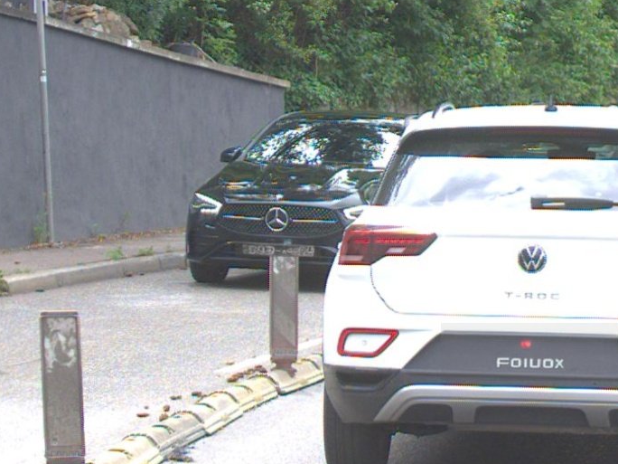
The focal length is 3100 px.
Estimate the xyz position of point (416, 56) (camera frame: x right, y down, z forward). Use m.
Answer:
(1.42, -2.30, 40.78)

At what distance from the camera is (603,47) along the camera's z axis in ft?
174

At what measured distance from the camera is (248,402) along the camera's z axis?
50.2 ft

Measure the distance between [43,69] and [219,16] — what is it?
34.6ft

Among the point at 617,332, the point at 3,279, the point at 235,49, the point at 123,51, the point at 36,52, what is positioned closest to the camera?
the point at 617,332

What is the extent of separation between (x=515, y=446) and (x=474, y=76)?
32.3 meters

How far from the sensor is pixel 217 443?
14.1m

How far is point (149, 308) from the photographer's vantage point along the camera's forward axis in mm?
22435

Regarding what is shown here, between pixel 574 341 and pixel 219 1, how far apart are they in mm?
28439

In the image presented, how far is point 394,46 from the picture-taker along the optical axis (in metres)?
40.8

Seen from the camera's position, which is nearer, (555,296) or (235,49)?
(555,296)

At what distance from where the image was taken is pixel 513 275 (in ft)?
38.2

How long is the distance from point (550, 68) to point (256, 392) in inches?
1282

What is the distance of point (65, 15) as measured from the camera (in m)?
32.0

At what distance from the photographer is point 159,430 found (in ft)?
48.1

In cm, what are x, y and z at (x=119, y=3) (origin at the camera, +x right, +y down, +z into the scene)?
(-210, -252, 3436)

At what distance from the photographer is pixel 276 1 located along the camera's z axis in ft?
126

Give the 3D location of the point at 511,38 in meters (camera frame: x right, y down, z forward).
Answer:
(3.04, -2.88, 46.30)

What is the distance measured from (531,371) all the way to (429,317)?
1.44 feet

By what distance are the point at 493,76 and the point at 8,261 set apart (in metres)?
20.5

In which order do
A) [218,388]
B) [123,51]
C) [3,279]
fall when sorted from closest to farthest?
1. [218,388]
2. [3,279]
3. [123,51]

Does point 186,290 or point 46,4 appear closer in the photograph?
point 186,290

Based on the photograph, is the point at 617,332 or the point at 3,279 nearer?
the point at 617,332
